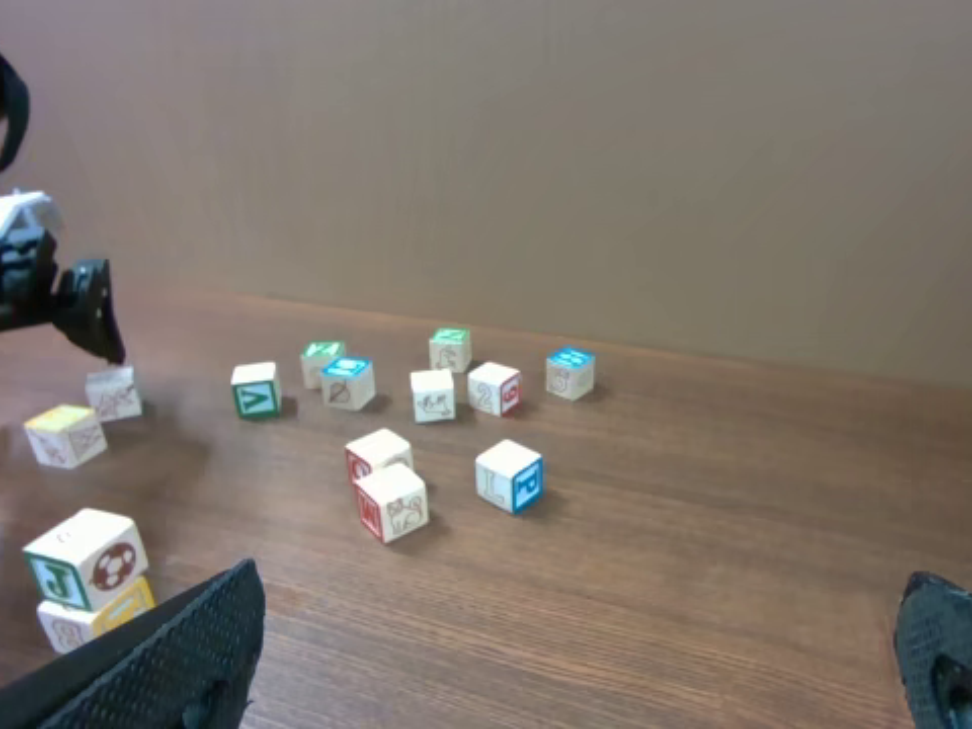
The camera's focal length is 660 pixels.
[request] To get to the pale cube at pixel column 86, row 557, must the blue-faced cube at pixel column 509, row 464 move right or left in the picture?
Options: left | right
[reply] left
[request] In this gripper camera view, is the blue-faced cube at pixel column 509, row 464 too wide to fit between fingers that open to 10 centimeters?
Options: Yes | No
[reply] No
